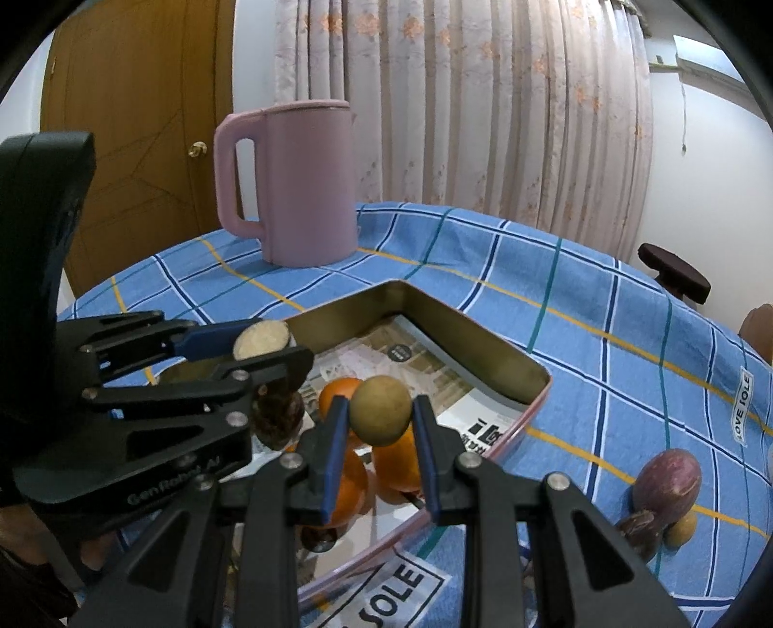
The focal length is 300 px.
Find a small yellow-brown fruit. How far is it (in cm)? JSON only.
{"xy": [379, 406], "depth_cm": 10.8}
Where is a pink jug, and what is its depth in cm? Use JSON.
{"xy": [304, 155], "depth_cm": 28.9}
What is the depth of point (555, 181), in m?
1.108
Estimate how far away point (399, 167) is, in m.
0.932
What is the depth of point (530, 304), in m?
0.286
